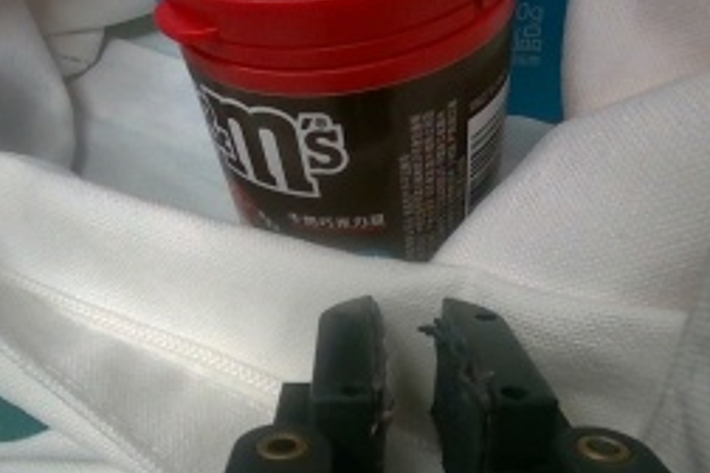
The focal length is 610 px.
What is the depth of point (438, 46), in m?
0.09
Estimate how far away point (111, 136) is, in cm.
20.2
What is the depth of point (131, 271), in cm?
10.9
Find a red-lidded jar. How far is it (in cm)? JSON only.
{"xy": [347, 116], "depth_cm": 10.0}
